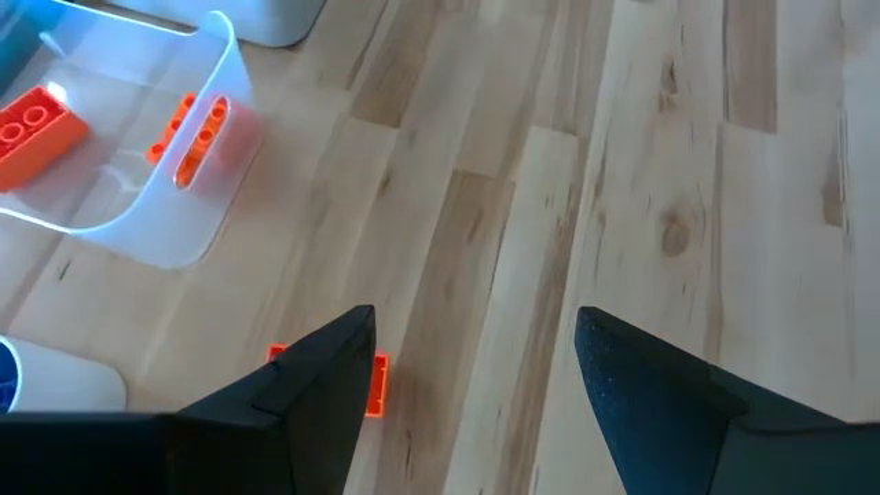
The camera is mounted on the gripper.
To center on the orange block seen at (41, 128), the arm must translate left.
Relative to where the jaws point in the wrist view, the orange block seen at (41, 128) is 3.4 centimetres up.
In this image, the white bin seen at (62, 382) sits on the gripper's left.
In the gripper's forward direction, the gap from the tips to the white bin seen at (62, 382) measures 6.7 centimetres.
